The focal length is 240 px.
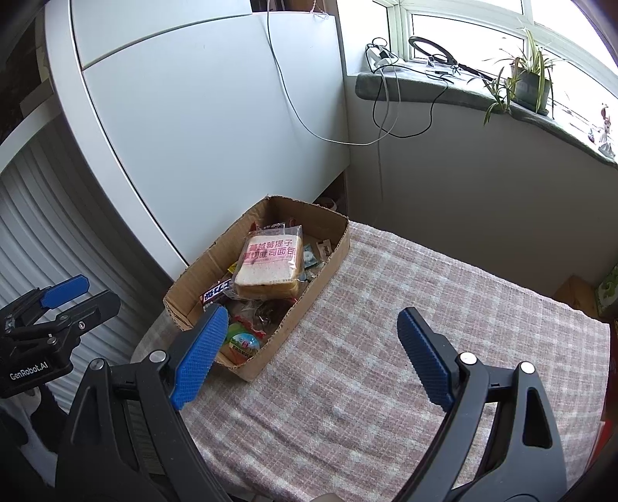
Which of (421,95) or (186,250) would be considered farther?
(421,95)

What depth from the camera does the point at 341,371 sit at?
0.26m

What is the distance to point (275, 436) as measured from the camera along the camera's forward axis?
20.6cm

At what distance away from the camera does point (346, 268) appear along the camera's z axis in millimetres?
357

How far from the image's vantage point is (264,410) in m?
0.23

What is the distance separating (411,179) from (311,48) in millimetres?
476

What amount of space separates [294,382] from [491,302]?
298mm

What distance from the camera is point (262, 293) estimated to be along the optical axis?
281 millimetres

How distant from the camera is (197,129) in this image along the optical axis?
0.31 metres

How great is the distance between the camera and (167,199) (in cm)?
31.4

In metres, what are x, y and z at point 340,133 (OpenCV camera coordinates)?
(0.093, -0.339, 0.666)

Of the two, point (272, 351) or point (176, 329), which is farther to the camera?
point (176, 329)

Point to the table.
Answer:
(406, 366)

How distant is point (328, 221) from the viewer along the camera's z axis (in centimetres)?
36.5

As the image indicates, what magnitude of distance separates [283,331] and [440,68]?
45.06 inches

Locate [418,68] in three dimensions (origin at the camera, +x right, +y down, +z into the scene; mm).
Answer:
(405, -658, 644)

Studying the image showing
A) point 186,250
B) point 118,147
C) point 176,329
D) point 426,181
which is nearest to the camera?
point 118,147

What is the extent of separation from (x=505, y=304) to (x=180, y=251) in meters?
0.53
